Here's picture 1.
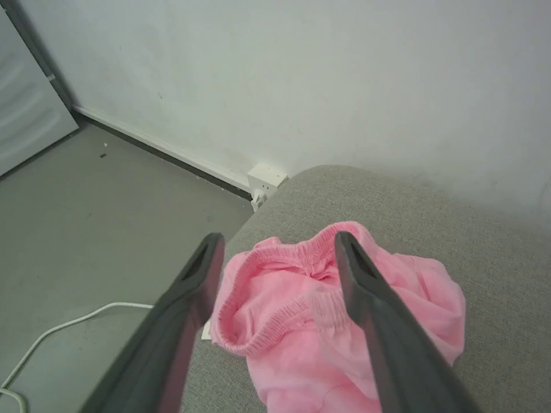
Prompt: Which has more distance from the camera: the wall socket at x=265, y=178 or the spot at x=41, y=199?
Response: the spot at x=41, y=199

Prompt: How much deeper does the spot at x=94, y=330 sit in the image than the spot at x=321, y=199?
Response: 39.7 cm

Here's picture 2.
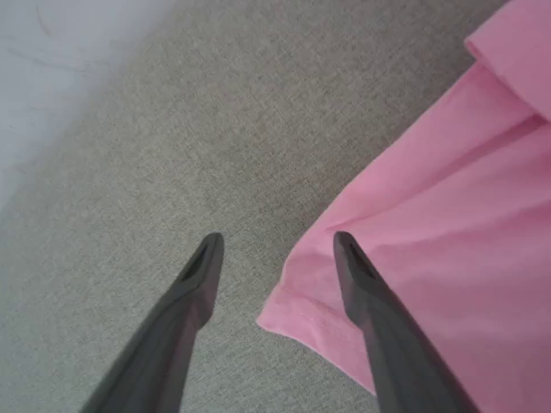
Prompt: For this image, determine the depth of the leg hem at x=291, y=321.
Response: 13.7 cm

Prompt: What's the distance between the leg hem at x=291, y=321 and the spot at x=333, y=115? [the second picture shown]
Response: 10.4 cm

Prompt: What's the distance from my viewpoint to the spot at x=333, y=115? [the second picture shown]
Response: 13.9 cm

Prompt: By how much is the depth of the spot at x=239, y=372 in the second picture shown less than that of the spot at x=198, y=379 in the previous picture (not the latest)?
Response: 7.8 cm

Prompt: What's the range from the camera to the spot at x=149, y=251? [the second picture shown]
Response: 18.0 cm

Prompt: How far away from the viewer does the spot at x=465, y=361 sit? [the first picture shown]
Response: 20.3 cm

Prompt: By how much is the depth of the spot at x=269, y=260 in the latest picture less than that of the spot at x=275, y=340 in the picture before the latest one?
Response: 3.7 cm

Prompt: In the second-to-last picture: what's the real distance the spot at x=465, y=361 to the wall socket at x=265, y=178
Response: 54.1 cm

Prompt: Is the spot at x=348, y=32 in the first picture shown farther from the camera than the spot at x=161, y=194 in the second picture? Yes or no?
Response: yes

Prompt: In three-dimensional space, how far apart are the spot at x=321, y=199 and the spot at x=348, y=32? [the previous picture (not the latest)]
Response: 22.6 cm

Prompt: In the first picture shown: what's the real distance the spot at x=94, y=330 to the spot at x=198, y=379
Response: 65.4 cm

